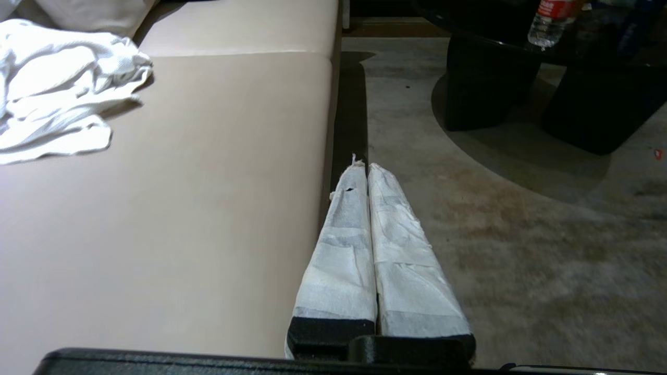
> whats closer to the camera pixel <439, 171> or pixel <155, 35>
Pixel <155, 35>
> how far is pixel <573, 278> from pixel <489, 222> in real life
0.239 m
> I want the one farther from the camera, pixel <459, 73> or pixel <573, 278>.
Pixel <459, 73>
